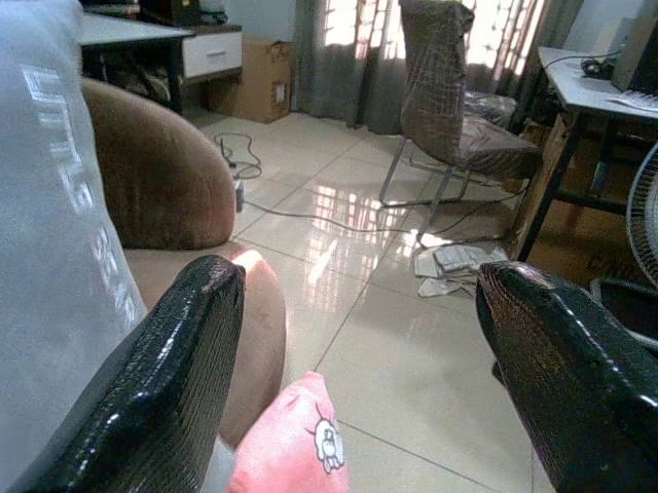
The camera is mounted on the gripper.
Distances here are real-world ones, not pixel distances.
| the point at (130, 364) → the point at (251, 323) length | 27in |
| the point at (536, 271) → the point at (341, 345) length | 46in |
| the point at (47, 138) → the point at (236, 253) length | 27in |
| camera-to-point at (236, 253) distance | 36in |
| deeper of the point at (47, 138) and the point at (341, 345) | The point at (341, 345) |
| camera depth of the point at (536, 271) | 3in |
